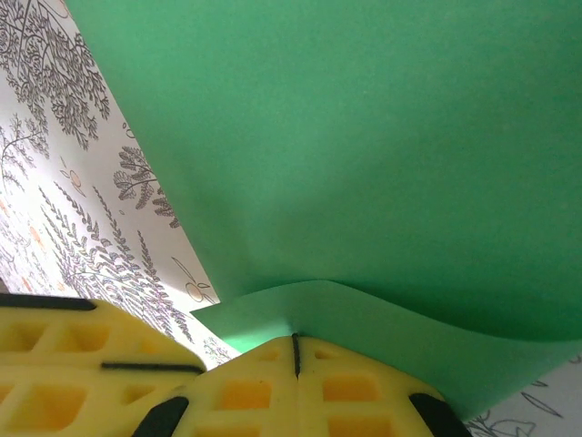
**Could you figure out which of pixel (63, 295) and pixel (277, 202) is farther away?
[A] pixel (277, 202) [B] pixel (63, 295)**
B

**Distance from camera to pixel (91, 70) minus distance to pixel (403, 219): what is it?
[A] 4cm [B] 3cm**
A

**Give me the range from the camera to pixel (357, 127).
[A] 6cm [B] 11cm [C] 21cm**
A

